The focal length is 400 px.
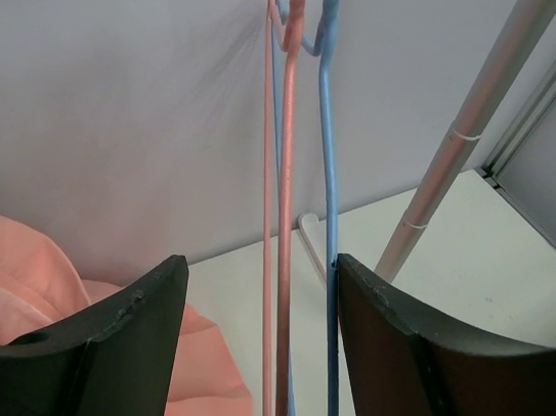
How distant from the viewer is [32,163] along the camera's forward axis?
369 mm

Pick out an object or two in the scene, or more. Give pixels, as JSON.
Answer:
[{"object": "blue wire", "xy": [330, 225]}]

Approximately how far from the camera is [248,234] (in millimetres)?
624

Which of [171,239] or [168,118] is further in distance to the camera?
[171,239]

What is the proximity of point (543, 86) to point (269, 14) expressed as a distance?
555 mm

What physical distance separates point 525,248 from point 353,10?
51.9cm

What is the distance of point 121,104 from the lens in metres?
0.37

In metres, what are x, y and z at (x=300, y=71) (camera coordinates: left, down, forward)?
(-0.024, -0.147, 0.433)

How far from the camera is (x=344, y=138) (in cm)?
55.2

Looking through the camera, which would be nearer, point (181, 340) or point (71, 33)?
point (71, 33)

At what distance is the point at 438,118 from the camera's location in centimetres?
61.7

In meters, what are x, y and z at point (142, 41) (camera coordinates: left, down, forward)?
(0.114, -0.140, 0.333)

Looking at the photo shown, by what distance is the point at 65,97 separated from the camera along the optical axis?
0.34m

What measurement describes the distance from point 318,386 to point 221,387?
4.96 inches

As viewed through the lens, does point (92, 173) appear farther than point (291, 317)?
No

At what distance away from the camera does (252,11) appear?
0.36 m

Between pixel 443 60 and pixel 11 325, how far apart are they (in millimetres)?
551

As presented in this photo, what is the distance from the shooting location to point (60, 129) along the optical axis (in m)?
0.36
